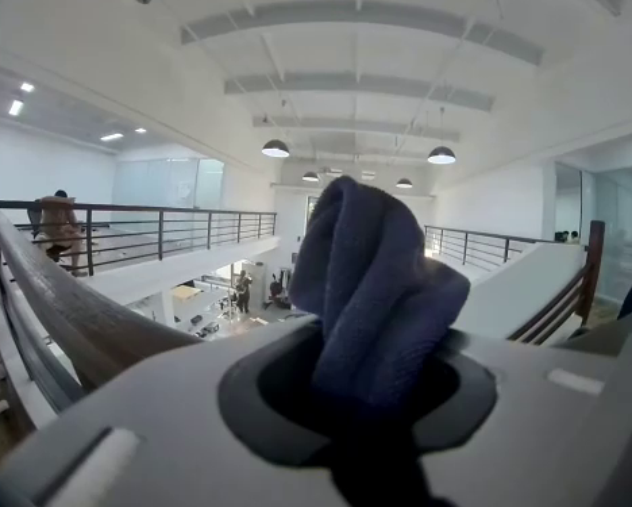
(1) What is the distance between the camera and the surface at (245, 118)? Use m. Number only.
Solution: 3.80
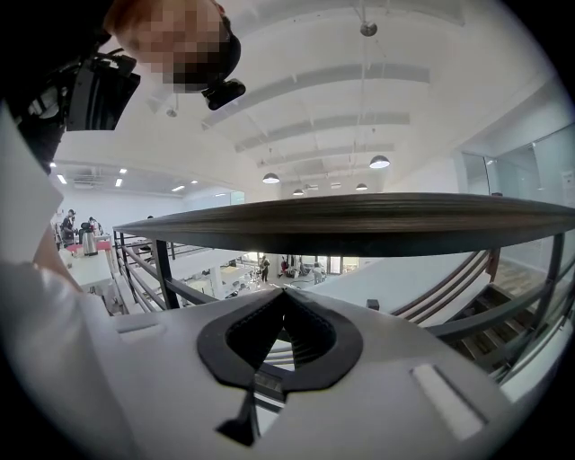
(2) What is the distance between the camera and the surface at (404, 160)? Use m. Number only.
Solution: 2.88
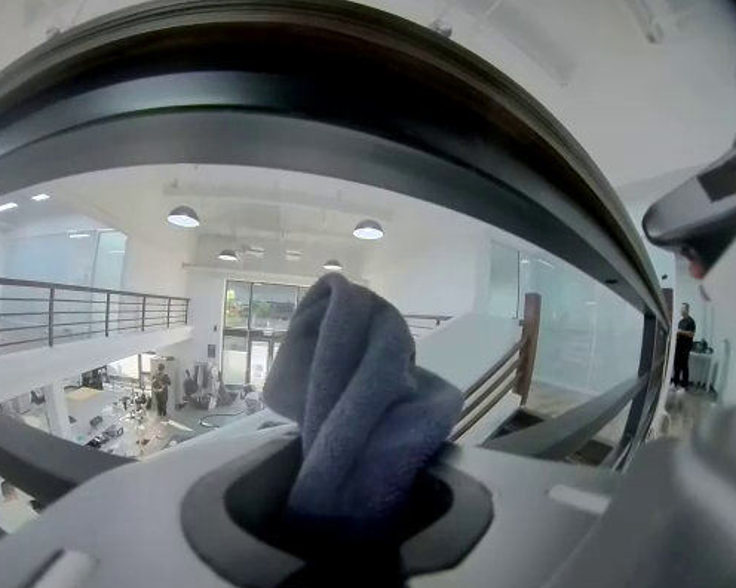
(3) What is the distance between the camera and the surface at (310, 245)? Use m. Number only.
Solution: 6.12
